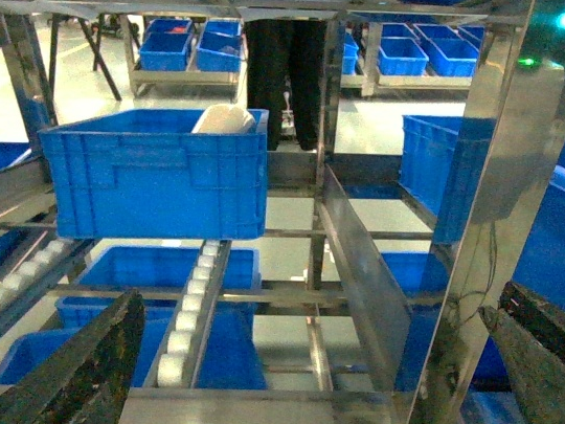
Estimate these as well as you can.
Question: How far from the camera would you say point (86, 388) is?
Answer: The scene depth at point (86, 388) is 7.5 cm.

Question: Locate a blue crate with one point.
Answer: (155, 173)

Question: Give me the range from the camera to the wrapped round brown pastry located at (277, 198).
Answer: The camera can't see the wrapped round brown pastry from here.

